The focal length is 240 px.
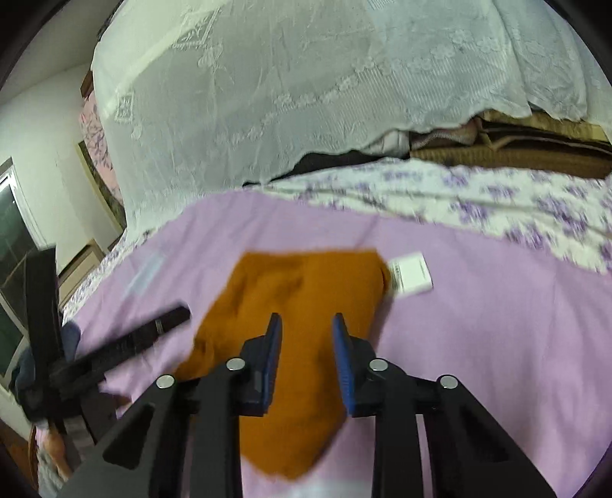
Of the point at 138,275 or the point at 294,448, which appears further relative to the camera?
the point at 138,275

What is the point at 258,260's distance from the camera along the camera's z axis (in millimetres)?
266

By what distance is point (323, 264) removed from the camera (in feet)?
0.768

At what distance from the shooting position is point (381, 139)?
474 millimetres

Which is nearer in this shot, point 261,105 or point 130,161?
point 261,105

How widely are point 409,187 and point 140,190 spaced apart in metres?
0.995

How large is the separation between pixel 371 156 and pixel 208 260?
42.5 cm

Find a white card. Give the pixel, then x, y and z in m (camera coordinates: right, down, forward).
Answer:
(411, 274), at (0.109, 0.014, 0.231)

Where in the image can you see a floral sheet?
[497,199]

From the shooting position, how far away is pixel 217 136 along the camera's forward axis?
603 millimetres

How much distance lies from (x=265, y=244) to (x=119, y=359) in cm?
29.3

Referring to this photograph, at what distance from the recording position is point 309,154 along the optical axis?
1.881 feet

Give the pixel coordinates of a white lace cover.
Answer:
(306,95)

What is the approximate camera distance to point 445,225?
0.840ft

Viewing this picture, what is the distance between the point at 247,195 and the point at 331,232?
0.304 metres

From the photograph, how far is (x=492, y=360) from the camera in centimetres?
13.1

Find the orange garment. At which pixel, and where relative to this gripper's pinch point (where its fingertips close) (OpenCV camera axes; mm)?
[306, 279], offset (-3, -18, 101)

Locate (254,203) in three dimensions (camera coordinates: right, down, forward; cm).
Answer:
(-12.0, -12.8, 50.7)

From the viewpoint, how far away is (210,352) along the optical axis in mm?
191

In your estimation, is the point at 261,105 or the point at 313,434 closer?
the point at 313,434

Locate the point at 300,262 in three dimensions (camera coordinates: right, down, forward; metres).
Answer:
(-0.008, 0.002, 0.251)
